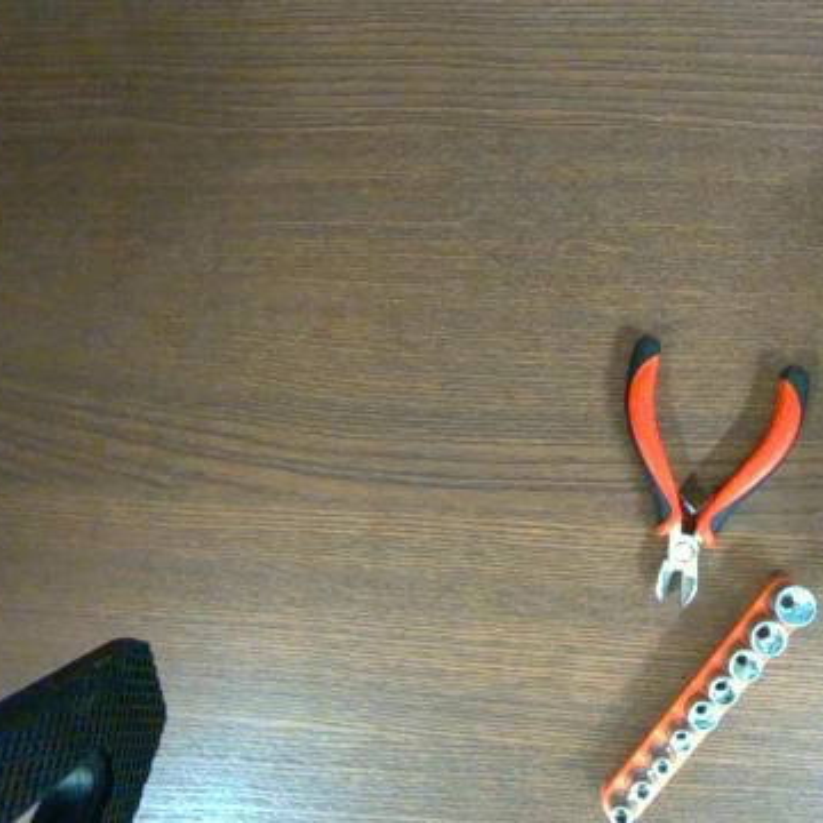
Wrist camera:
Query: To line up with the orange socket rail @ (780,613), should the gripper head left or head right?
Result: right
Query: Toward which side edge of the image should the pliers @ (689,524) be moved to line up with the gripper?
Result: left
